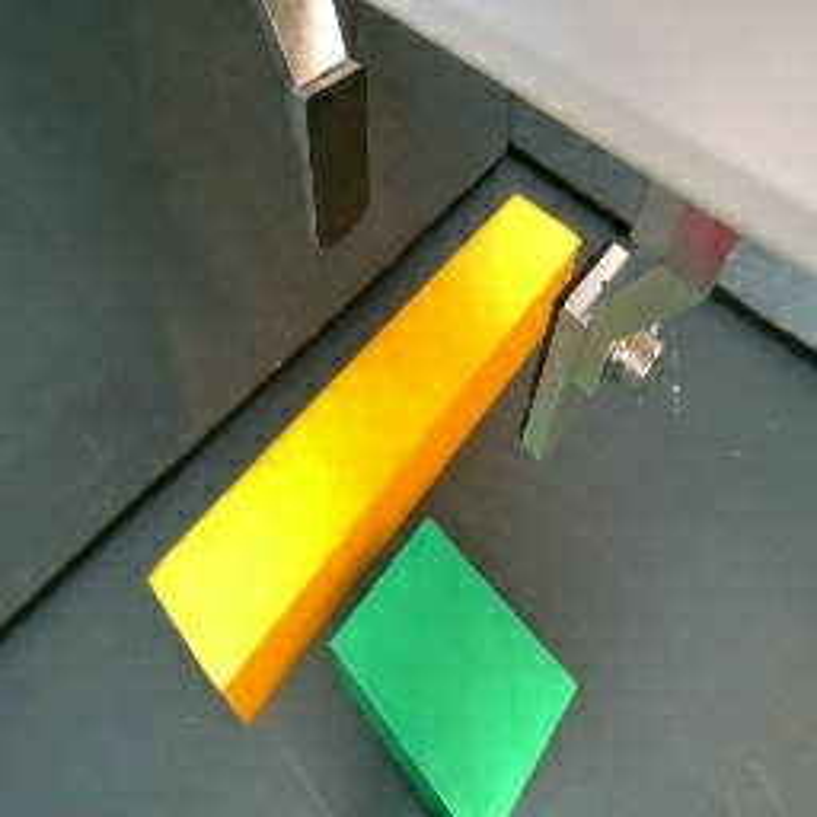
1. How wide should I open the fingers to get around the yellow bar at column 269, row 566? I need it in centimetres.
5 centimetres.
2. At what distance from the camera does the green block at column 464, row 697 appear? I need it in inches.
6 inches.
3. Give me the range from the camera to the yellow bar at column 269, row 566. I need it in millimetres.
154 millimetres.
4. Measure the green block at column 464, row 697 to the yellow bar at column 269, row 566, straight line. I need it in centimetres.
7 centimetres.
